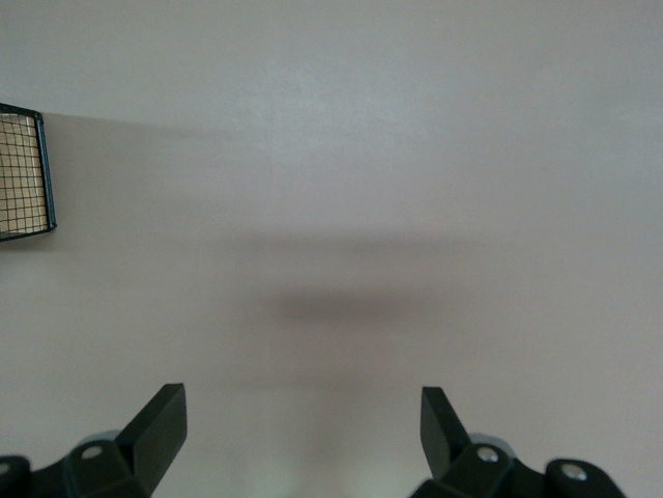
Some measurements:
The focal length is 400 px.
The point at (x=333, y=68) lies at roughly 20.3 in from the camera.
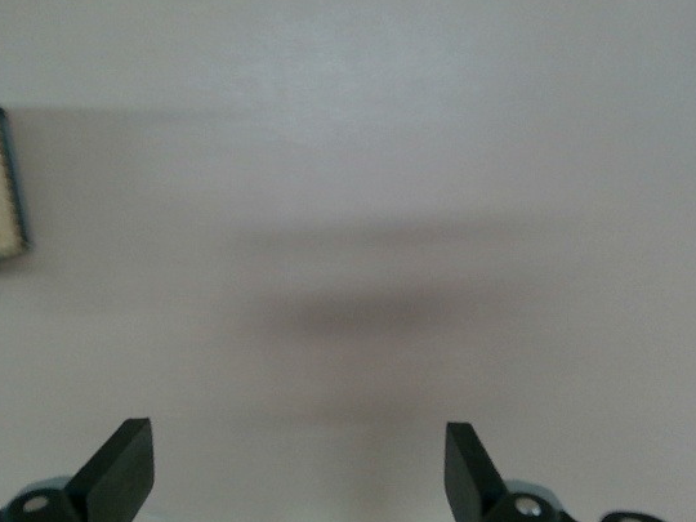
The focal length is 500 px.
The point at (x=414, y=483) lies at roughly 24.5 in from the camera.
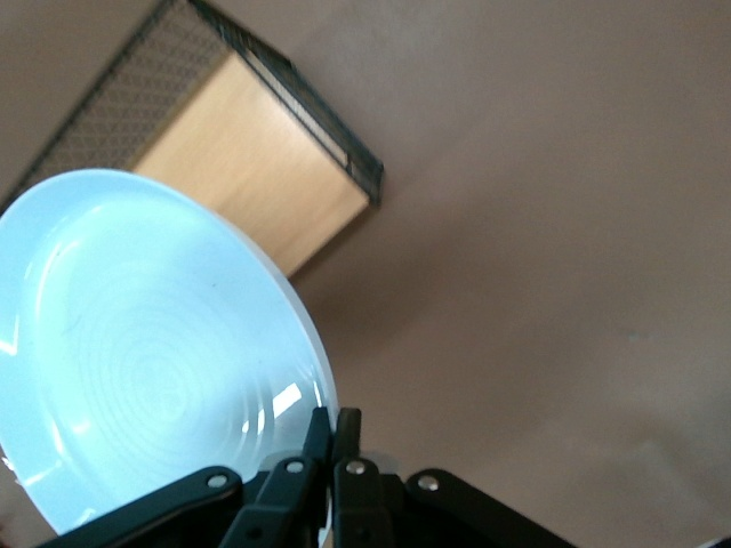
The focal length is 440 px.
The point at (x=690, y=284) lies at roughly 20.5 in from the camera.
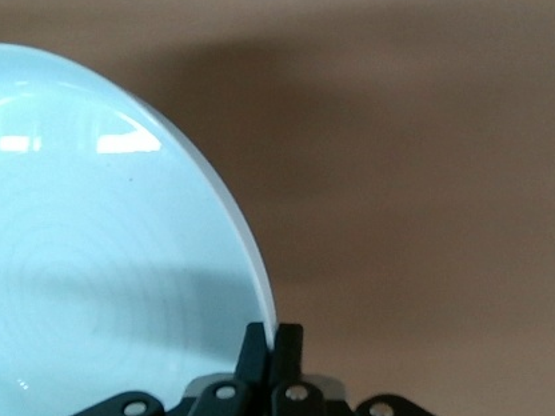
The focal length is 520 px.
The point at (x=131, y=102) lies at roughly 5.9 in from the camera.
